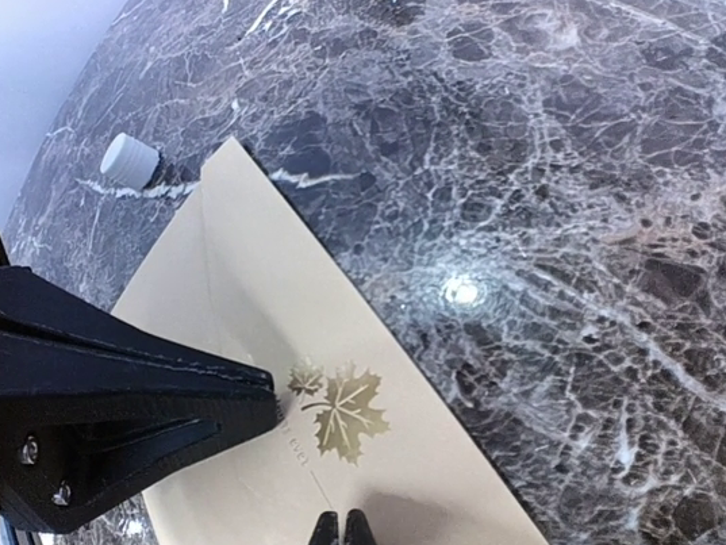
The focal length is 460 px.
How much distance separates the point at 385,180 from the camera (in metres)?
0.125

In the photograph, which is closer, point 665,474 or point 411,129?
point 665,474

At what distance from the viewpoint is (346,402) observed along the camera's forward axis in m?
0.108

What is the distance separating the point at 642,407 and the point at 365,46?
0.139 metres

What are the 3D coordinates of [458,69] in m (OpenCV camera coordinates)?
(0.028, -0.058, 0.123)

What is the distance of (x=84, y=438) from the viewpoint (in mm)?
108

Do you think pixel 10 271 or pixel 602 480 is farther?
pixel 10 271

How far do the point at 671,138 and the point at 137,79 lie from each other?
33.4 centimetres

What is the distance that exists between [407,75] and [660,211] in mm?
85

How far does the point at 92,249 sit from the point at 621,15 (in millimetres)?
268

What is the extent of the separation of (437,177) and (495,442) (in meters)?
0.065

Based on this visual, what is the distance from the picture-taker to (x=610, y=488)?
7.1 cm

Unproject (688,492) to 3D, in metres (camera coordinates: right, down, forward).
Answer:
(0.059, 0.038, 0.062)

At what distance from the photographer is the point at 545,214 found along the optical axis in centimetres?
9.6

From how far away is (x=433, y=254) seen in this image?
0.358ft

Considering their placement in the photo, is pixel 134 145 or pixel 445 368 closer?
pixel 445 368

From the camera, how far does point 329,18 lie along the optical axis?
171mm

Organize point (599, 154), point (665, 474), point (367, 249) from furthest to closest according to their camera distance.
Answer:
point (367, 249) > point (599, 154) > point (665, 474)

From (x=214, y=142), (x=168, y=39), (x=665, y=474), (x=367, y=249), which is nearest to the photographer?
(x=665, y=474)

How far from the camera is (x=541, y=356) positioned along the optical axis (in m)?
0.087

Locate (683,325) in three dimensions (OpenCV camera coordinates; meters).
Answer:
(0.060, 0.009, 0.072)

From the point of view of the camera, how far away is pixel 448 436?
0.299ft
